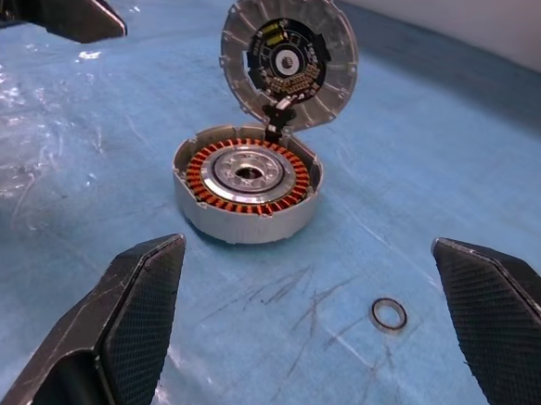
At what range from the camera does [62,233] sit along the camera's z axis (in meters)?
0.222

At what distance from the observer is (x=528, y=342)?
67 millimetres

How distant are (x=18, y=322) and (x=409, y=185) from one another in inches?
10.51

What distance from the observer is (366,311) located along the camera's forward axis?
198mm

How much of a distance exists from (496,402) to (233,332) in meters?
0.132

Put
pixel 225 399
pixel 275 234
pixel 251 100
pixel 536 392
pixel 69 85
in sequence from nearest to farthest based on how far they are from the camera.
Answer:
pixel 536 392 < pixel 225 399 < pixel 275 234 < pixel 251 100 < pixel 69 85

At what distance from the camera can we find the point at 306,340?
0.601 ft

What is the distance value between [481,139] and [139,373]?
1.237 feet

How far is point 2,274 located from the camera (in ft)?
0.648

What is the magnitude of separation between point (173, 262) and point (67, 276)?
5.56 inches

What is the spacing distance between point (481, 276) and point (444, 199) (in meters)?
0.212

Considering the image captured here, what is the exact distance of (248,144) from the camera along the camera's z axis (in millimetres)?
249

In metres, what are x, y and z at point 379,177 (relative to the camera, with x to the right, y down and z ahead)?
(0.085, -0.019, 0.289)

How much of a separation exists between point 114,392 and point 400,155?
29.8cm

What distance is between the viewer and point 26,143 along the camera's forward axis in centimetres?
28.0

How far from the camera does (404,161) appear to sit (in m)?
0.309

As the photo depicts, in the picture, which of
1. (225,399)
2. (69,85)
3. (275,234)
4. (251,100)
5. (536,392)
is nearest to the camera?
(536,392)

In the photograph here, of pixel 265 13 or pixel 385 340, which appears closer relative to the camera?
pixel 385 340

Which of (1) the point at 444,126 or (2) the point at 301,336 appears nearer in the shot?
(2) the point at 301,336

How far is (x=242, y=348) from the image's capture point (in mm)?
181

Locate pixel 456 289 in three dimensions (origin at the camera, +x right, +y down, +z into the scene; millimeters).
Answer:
(48, 22, 93)

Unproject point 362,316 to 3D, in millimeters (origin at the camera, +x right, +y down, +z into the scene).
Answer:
(50, 62, 196)

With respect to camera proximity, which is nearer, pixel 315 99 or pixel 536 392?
pixel 536 392
